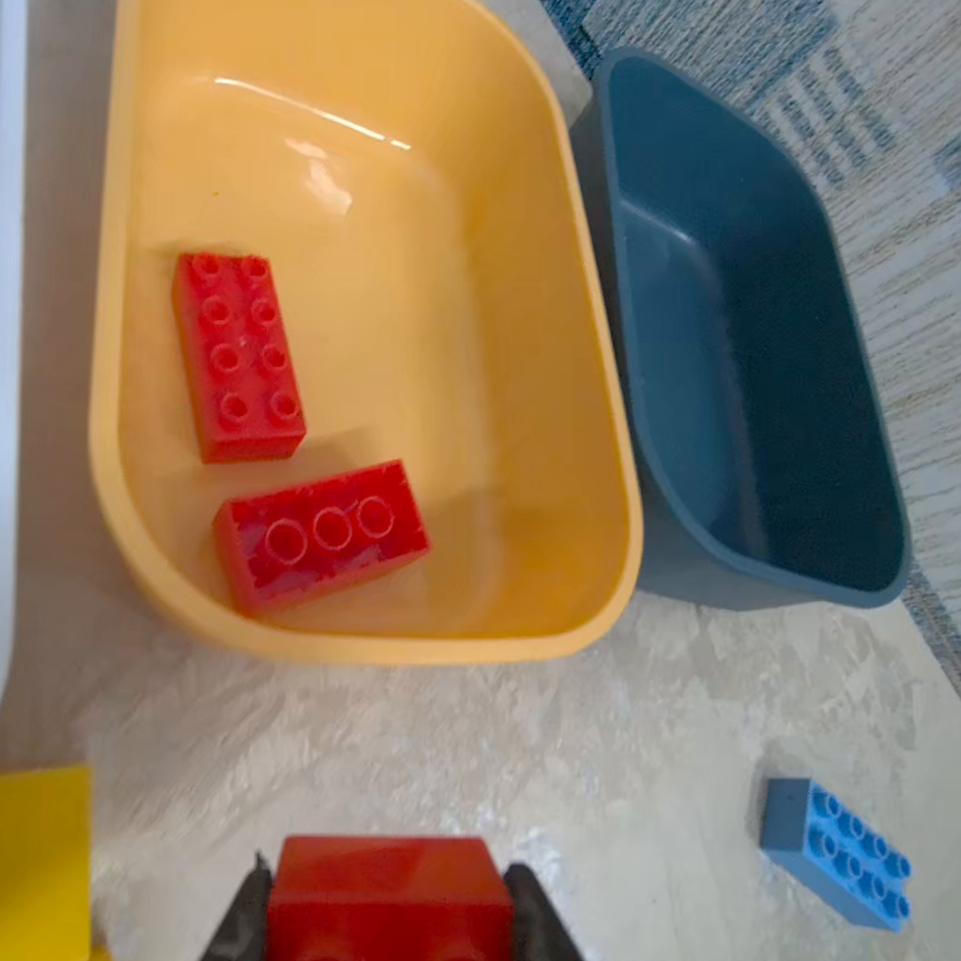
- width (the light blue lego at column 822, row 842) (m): 0.035
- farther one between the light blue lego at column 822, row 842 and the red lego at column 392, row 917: light blue lego
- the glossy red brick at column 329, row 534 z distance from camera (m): 0.206
